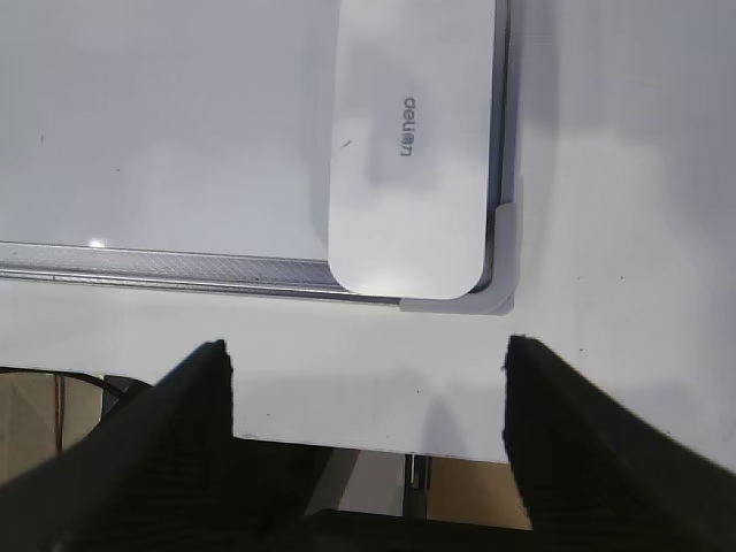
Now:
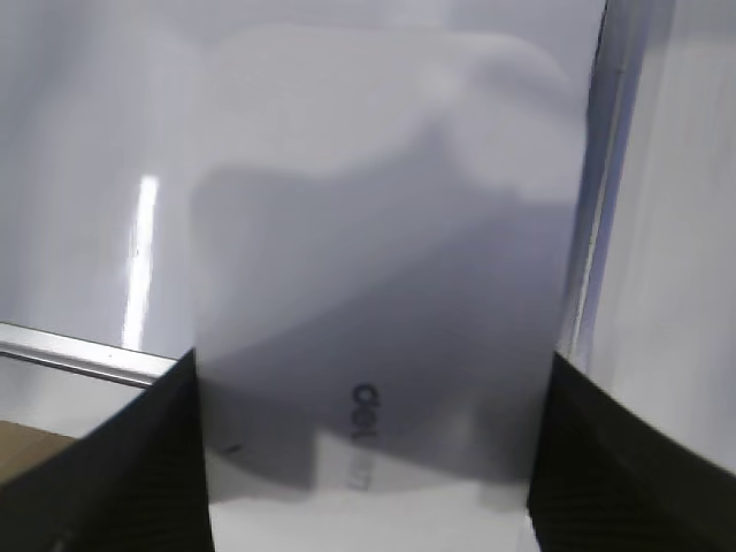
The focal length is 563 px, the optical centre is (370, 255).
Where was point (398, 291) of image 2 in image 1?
out of view
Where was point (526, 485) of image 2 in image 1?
moved
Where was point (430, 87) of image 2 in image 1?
out of view
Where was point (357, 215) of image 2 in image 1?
out of view
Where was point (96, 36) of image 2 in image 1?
out of view
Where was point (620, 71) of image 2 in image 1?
out of view
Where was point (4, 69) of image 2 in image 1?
out of view
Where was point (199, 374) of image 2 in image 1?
on the gripper
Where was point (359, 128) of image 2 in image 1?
out of view
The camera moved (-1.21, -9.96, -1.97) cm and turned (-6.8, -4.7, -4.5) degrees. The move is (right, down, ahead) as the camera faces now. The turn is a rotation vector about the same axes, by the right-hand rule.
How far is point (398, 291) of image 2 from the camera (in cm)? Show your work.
In image 1: out of view, so can't triangulate
Estimated depth ≈ 9.1 cm
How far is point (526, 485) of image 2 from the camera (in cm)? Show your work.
In image 1: it moved, so can't triangulate
Estimated depth ≈ 10.6 cm
